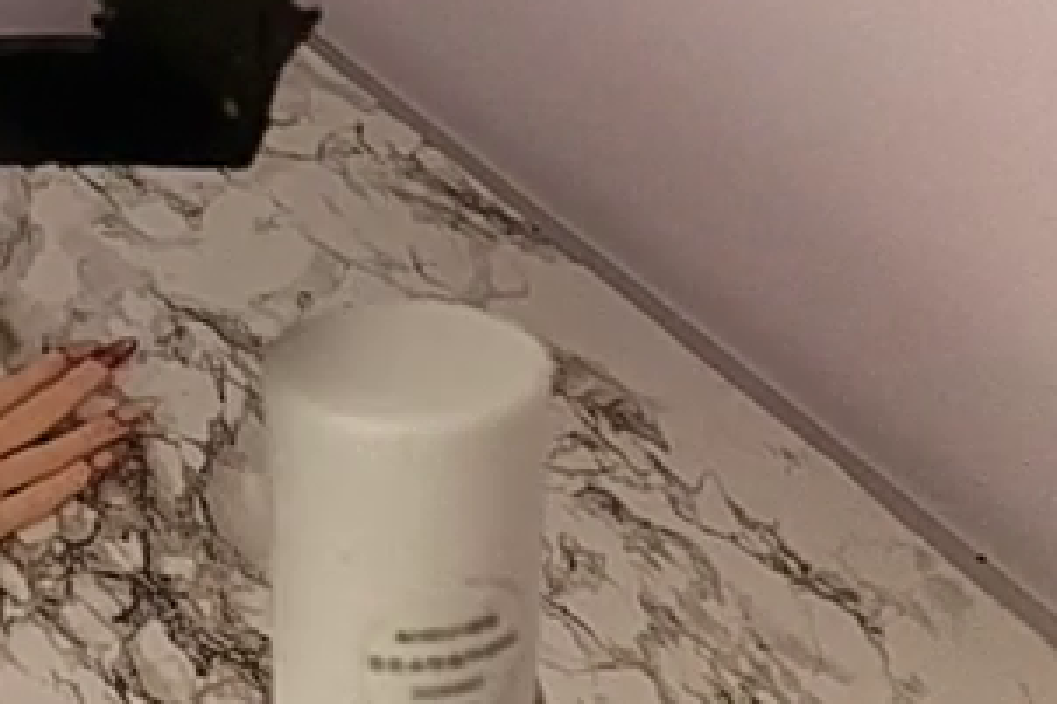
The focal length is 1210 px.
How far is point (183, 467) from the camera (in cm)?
54.1
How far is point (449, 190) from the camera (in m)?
0.72
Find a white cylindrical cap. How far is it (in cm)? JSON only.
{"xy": [407, 411], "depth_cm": 6.3}
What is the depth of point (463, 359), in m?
0.07
